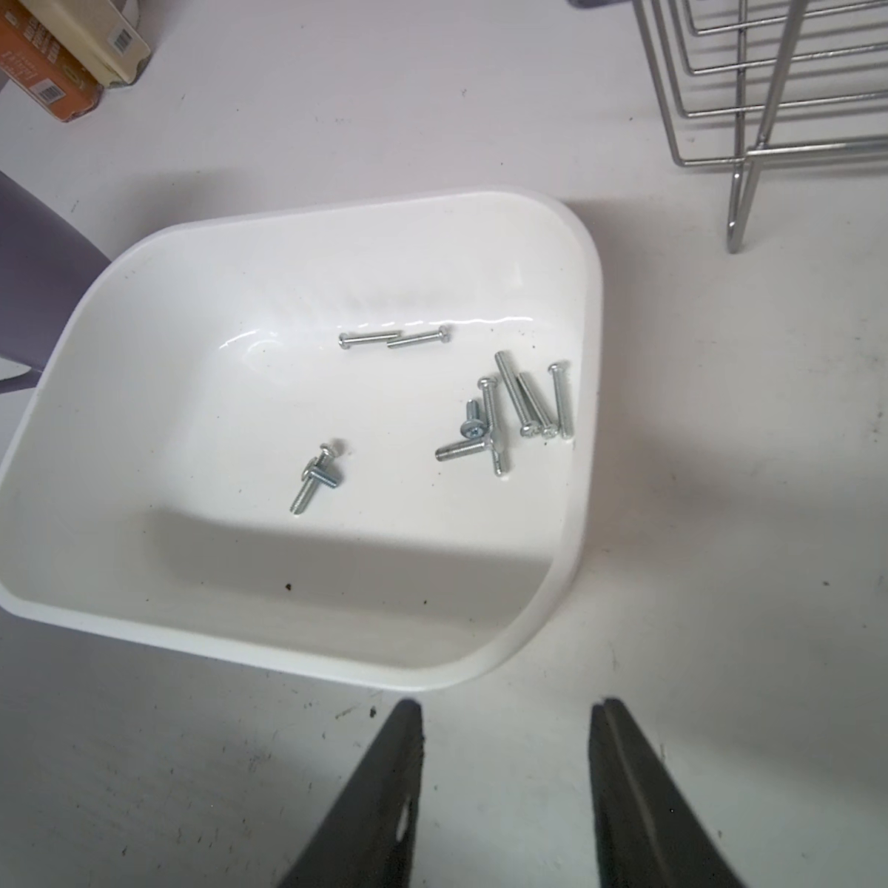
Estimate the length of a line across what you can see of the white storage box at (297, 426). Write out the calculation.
Real size ≈ 17.3 cm
Edges: (264, 667), (328, 208)
Size in pixels = √((328 − 264)² + (667 − 208)²) = 463 px
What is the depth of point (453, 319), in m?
0.250
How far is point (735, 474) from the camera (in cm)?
19.1
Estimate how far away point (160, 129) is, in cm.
40.1
